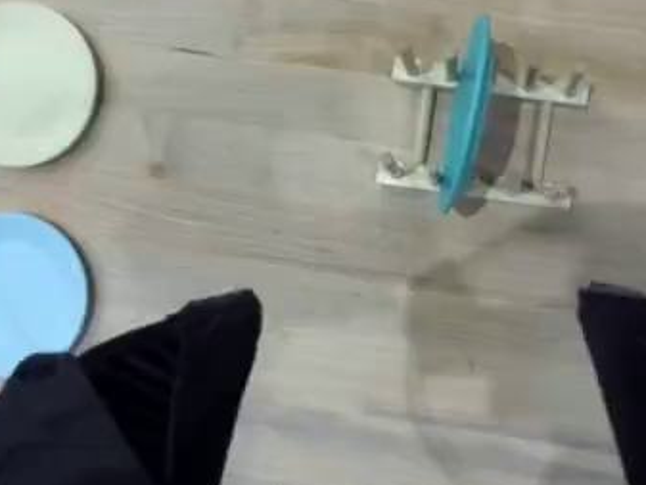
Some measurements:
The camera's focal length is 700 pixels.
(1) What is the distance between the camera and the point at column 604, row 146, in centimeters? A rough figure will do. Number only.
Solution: 44
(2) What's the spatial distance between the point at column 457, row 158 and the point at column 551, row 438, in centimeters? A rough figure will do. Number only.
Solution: 21
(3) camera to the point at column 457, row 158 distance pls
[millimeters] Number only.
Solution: 364
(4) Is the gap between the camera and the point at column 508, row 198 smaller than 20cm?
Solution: No
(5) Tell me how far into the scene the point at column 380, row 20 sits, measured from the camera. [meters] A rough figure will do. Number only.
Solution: 0.47
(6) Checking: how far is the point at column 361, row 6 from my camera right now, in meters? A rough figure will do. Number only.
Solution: 0.48
